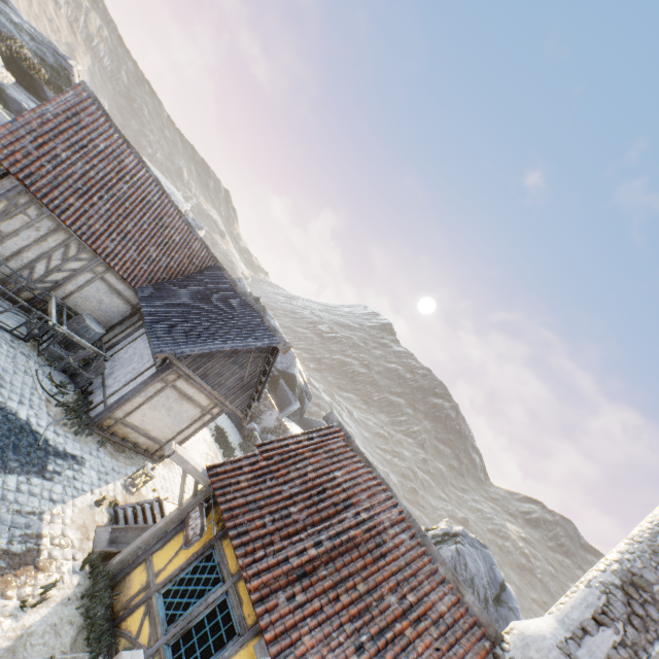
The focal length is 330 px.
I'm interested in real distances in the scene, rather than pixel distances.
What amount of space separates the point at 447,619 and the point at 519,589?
2888 inches

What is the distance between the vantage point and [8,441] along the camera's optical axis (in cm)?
711

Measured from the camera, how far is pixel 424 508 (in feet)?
198

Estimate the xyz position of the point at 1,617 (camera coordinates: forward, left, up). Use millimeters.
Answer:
(5012, 4988, -4377)

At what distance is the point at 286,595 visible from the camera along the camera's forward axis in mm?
5602

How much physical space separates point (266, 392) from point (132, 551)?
60.5 feet

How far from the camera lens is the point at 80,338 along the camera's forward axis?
11078mm

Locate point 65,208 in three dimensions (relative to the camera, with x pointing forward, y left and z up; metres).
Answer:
(10.11, 8.10, 3.71)

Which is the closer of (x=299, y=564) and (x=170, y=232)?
(x=299, y=564)

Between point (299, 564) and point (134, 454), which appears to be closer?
point (299, 564)

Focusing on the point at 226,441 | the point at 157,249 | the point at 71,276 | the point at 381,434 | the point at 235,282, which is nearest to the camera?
the point at 71,276

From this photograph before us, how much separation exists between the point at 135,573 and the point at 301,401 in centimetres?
2554

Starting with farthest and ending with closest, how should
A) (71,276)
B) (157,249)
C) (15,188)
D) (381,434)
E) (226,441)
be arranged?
(381,434), (226,441), (157,249), (71,276), (15,188)

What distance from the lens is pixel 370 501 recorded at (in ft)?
24.8

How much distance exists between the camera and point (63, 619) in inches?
225

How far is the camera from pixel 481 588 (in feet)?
39.1

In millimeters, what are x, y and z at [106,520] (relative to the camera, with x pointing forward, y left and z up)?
(7965, 5389, -4617)

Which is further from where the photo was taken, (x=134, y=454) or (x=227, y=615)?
(x=134, y=454)

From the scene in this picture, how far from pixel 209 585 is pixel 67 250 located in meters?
10.5

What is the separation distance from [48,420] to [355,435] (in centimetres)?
6014

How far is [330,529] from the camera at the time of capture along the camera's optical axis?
6719 millimetres

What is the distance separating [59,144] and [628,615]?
17267 mm

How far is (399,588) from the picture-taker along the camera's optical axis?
20.6 feet
